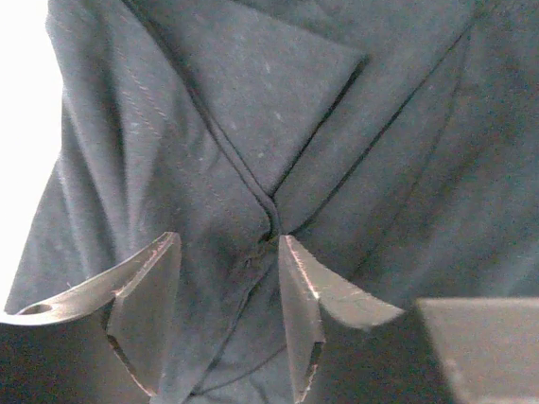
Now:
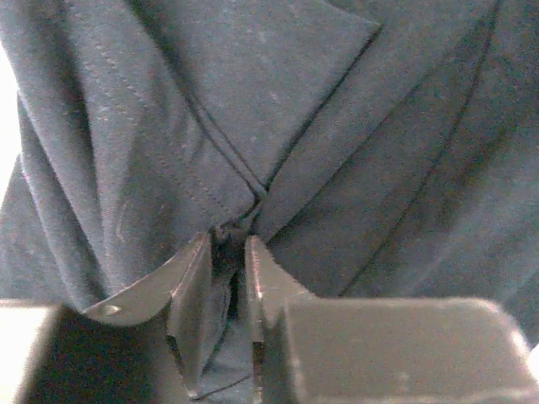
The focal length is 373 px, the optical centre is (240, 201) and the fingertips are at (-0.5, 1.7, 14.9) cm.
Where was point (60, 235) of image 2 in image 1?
[85, 230]
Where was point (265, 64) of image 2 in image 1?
[270, 90]
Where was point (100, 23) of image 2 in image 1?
[136, 59]
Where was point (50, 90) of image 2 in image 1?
[94, 109]
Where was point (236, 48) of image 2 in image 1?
[246, 77]
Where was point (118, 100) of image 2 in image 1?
[147, 118]
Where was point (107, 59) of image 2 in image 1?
[140, 85]
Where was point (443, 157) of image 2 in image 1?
[423, 174]
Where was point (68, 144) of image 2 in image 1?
[104, 152]
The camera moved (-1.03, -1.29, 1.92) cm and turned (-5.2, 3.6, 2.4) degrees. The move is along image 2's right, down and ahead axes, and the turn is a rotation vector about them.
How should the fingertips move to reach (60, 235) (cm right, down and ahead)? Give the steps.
In image 1: (85, 230)
Lens distortion: small
With the camera's turn undone = (85, 230) rotated by (5.2, -3.6, -2.4) degrees = (58, 204)
Parallax in y = 204 − 235 = -31 px
Pixels from centre = 204 − 201 = 3 px
Depth = (focal length × move down − pixels from centre × move ahead) / parallax = (373 × (-1.29) − 3 × 1.92) / (-31) = (-481.17 − 5.76) / (-31) = -486.93 / (-31) = 15.7 cm
Right of the camera = (x − centre x) × depth / focal length = (60 − 240) × 15.7 / 373 = -7.6 cm
Down from the camera = (y − centre y) × depth / focal length = (235 − 201) × 15.7 / 373 = 1.4 cm
From the fingertips = (right, down, depth) − fingertips = (-7.6, 1.4, 15.7) − (-0.5, 1.7, 14.9) = (-7.1, -0.3, 0.8) cm
Would closing now pinch that exact spot? no
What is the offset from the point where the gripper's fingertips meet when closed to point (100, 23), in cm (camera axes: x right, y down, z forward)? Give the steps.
In image 1: (136, 59)
Lens distortion: small
With the camera's turn undone = (136, 59) rotated by (5.2, -3.6, -2.4) degrees = (98, 21)
Parallax in x = 98 − 100 = -2 px, too small to triangulate
Estimated depth ≈ 12.9 cm
Right of the camera = (x − centre x) × depth / focal length = (100 − 240) × 12.9 / 373 = -4.8 cm
Down from the camera = (y − centre y) × depth / focal length = (23 − 201) × 12.9 / 373 = -6.2 cm
From the fingertips = (right, down, depth) − fingertips = (-4.8, -6.2, 12.9) − (-0.5, 1.7, 14.9) = (-4.3, -7.9, -2.0) cm
Would closing now pinch that exact spot? no
